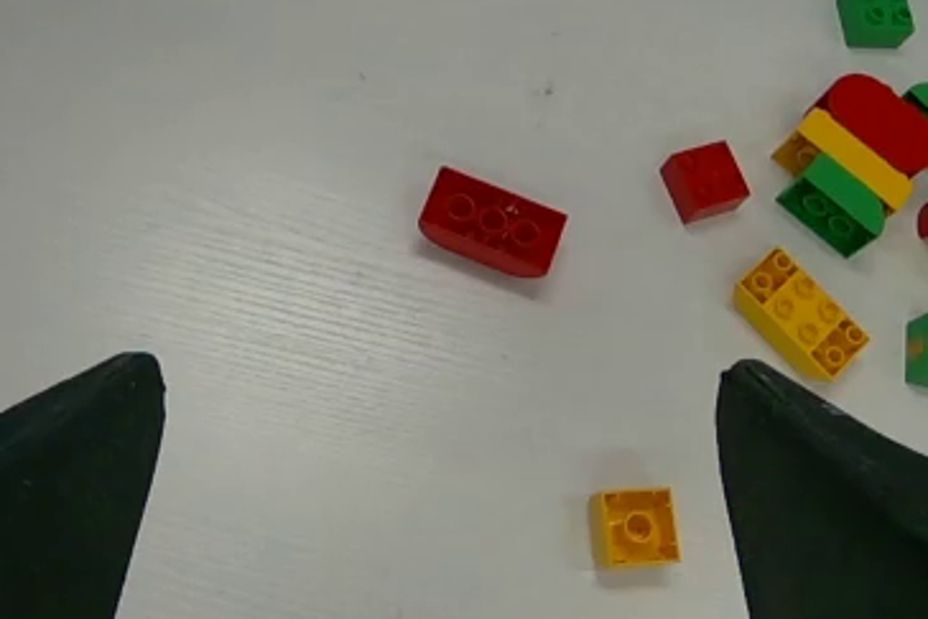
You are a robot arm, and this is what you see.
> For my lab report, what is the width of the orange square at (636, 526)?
Maybe 3.6cm.
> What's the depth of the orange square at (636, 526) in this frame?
That's 42.5cm.
